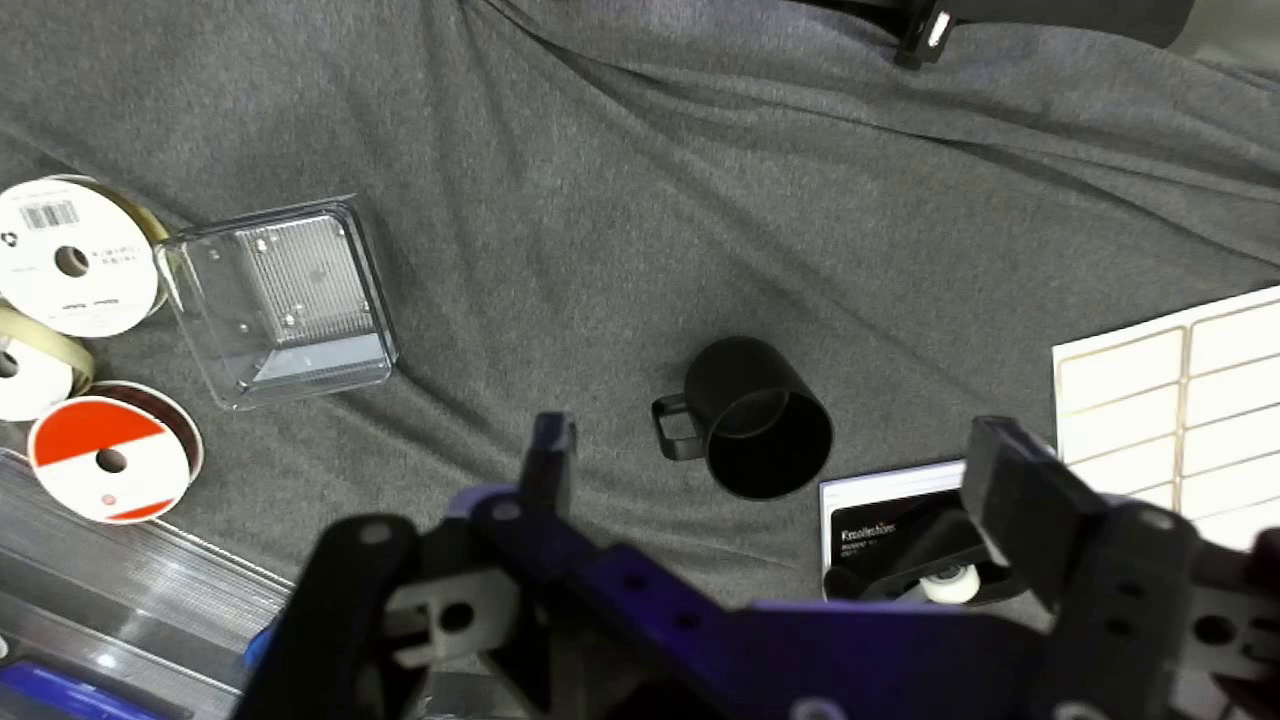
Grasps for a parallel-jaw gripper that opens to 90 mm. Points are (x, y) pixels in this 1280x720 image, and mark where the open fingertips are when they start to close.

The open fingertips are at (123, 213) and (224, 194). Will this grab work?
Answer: No

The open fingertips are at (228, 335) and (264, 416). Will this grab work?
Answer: Yes

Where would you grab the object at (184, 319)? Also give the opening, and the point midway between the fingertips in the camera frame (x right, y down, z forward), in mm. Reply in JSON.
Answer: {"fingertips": [[158, 321], [255, 297]], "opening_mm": 62, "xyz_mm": [-272, -34, 461]}

